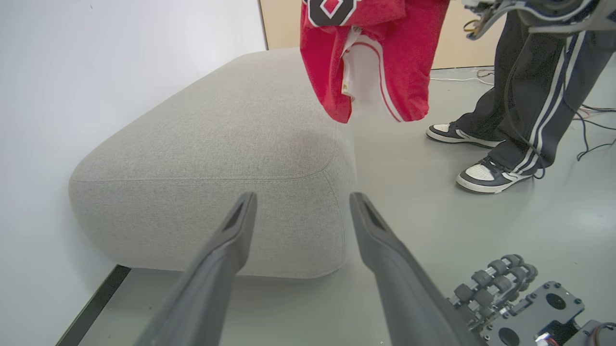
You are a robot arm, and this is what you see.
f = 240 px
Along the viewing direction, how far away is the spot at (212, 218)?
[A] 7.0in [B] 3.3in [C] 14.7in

[C] 14.7in

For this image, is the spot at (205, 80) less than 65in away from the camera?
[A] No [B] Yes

[B] Yes

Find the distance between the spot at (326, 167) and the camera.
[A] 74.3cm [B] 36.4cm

[B] 36.4cm

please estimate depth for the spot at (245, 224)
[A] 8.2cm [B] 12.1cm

[A] 8.2cm

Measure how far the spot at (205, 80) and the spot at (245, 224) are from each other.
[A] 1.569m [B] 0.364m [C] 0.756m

[C] 0.756m

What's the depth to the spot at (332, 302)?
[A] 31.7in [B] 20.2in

[B] 20.2in

